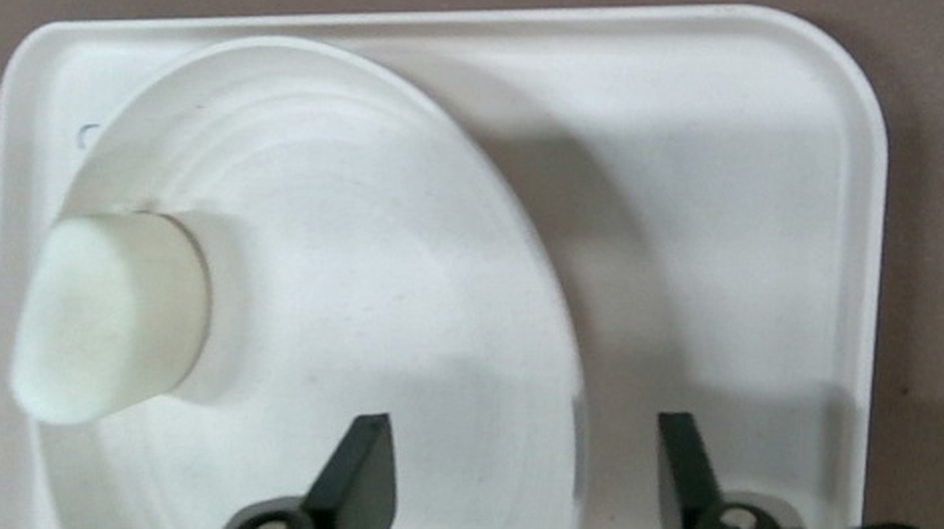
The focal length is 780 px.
Report the horizontal and vertical correction that brings the gripper in line with the plate at column 383, row 283. Round it. Use a full sentence. Answer: Lining the jaws up with the plate at column 383, row 283 requires a translation of 4 cm to the left and 2 cm up.
What three-part shift, in the hand's frame, reaches the tray at column 692, row 153? Round it. Use a full sentence. Answer: My fingers reach the tray at column 692, row 153 once I move 4 cm to the right, 6 cm up and 3 cm forward.
How far must I push the gripper forward so the fingertips line up with the plate at column 383, row 283? Round it. Use a full sentence. Answer: Measured along the approach axis, the fingertips are short of the plate at column 383, row 283 by 6 cm.
